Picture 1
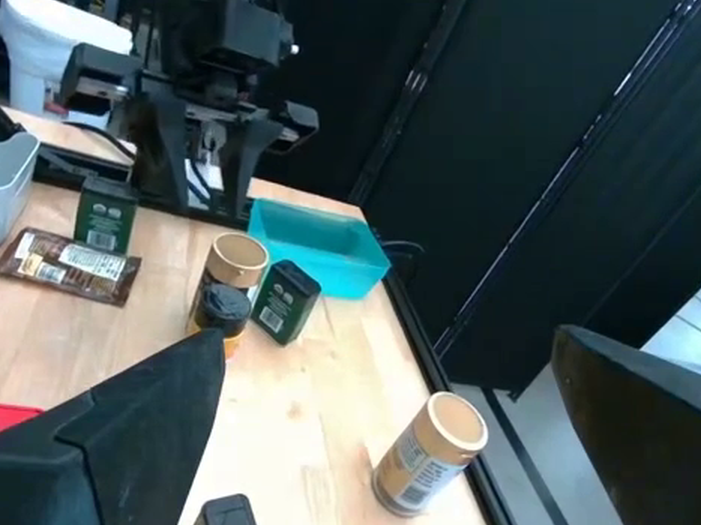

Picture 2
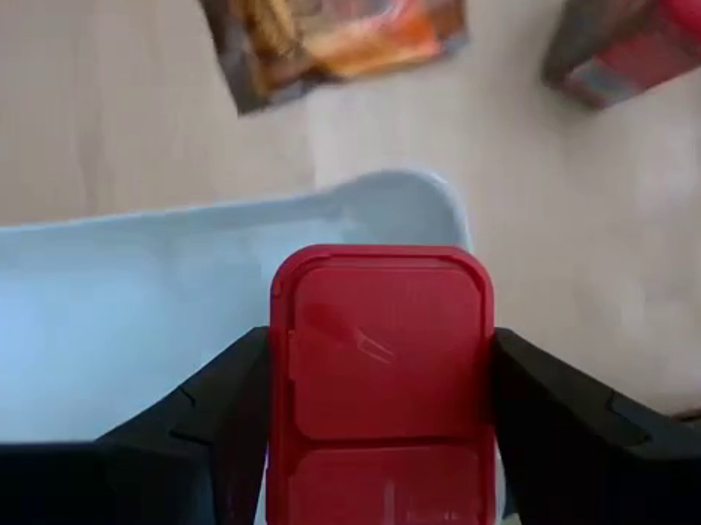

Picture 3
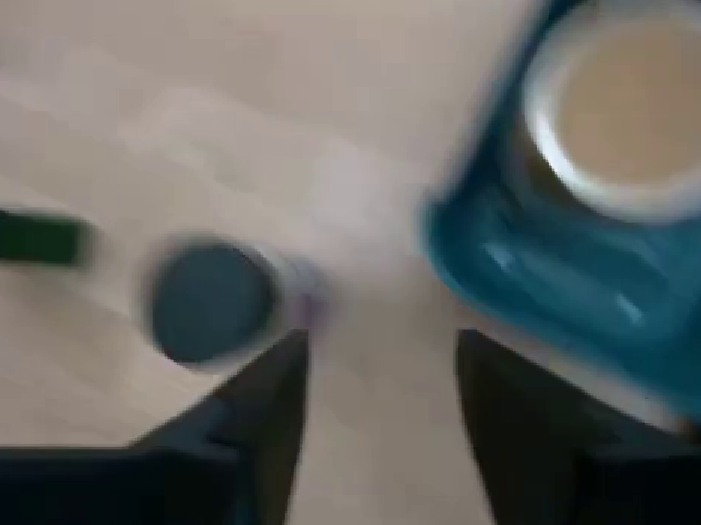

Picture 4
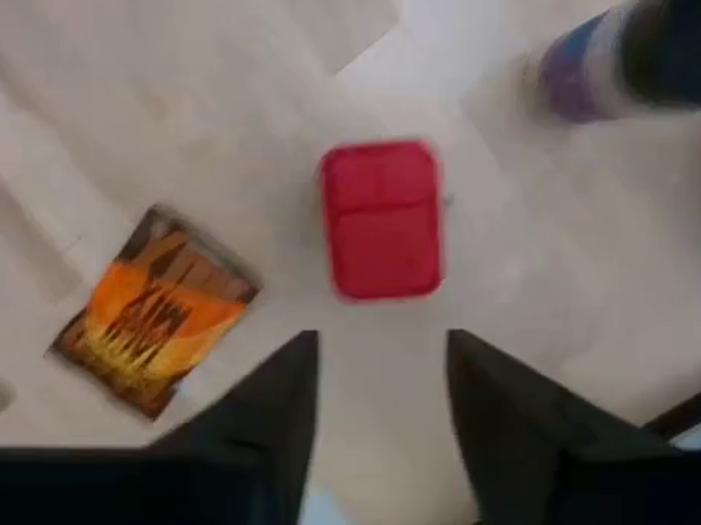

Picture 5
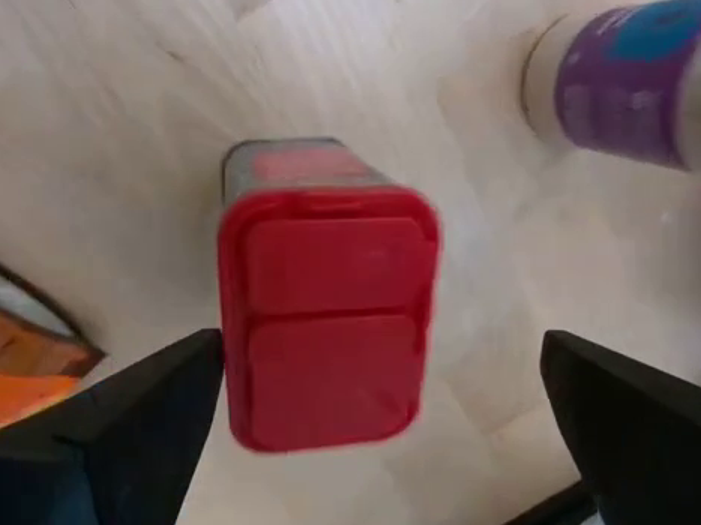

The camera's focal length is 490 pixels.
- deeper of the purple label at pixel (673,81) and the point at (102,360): The point at (102,360)
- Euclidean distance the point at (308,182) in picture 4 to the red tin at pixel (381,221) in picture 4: 8.8 cm
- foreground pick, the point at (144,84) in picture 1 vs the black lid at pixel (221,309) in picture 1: The point at (144,84) in picture 1
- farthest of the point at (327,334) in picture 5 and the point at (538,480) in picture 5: The point at (538,480) in picture 5
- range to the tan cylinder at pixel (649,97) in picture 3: 13.6 cm
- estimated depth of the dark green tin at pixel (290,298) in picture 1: 53.2 cm
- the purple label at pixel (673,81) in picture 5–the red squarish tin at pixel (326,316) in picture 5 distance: 10.2 cm
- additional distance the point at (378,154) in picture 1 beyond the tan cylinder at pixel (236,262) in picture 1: 90.5 cm
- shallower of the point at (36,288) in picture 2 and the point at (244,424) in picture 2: The point at (244,424) in picture 2
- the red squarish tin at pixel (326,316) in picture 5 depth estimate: 10.5 cm
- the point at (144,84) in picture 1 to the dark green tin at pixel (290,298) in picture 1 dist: 27.8 cm
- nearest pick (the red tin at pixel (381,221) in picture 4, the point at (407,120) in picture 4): The red tin at pixel (381,221) in picture 4
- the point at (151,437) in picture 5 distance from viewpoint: 7.3 cm
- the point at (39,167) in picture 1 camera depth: 59.7 cm
